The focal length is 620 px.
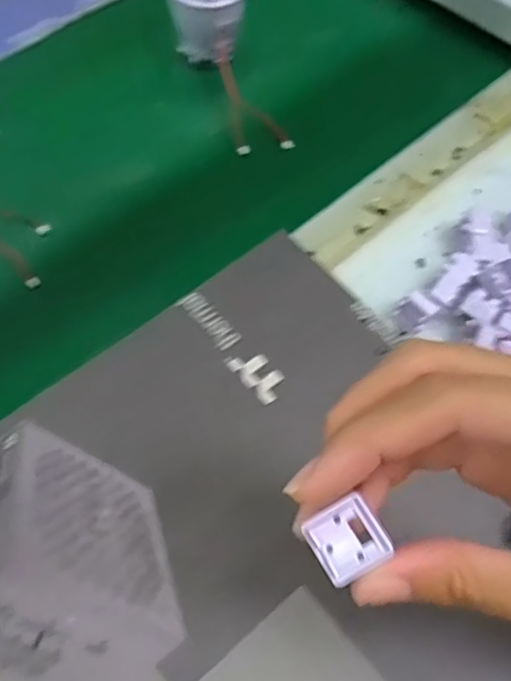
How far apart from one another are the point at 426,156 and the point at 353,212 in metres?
0.08

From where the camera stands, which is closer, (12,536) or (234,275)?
(12,536)

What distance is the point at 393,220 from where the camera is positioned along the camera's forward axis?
1.431 ft

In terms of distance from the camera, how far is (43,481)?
0.32 meters

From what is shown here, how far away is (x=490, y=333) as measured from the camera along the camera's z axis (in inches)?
14.48

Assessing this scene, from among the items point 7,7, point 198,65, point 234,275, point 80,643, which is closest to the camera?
point 7,7

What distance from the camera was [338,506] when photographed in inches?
6.96

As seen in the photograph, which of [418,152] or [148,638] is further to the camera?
[418,152]

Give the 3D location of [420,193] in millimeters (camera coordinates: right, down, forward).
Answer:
(114, -101, 450)

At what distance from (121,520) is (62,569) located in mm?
37

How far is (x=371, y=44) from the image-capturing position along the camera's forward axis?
0.58 m

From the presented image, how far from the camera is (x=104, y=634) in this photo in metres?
0.28

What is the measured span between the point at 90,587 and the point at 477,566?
197 millimetres

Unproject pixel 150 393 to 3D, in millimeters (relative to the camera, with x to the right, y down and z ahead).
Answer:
(-60, 31, 351)

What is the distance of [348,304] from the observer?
39.0 centimetres

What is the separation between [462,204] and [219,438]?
0.24 meters

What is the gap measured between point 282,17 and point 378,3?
0.274 ft

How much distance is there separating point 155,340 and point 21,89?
0.27m

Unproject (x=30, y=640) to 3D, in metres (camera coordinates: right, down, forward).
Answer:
(-0.107, 0.142, 0.281)

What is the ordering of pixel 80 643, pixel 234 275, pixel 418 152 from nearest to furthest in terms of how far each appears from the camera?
pixel 80 643 → pixel 234 275 → pixel 418 152

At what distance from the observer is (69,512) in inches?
12.22

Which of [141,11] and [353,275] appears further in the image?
[141,11]

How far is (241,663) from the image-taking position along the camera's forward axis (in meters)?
0.28
